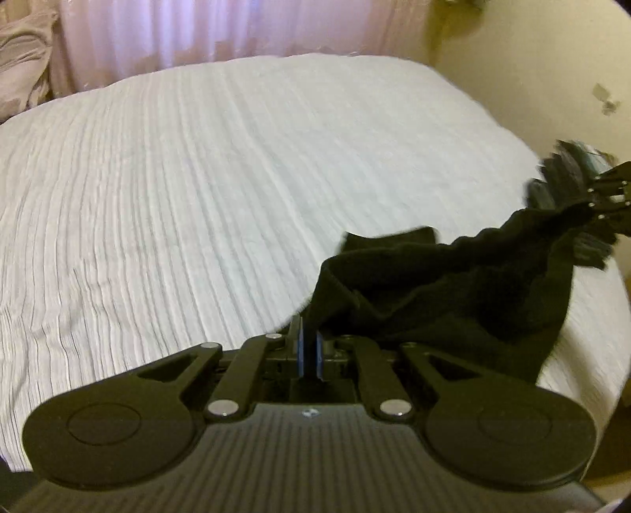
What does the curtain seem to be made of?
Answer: Thin, sheer fabric.
Verify: the point at column 187, row 291 has smaller depth from the camera than the point at column 309, row 250. True or false?
Answer: True.
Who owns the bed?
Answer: Can't tell from the photo.
Guess how far the point at column 228, row 285 is from the lens. Measure in centimetres. No need to be exact. Leave out the unit.
Answer: 36
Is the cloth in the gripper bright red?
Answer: No, the cloth held by the gripper is dark, nearly black.
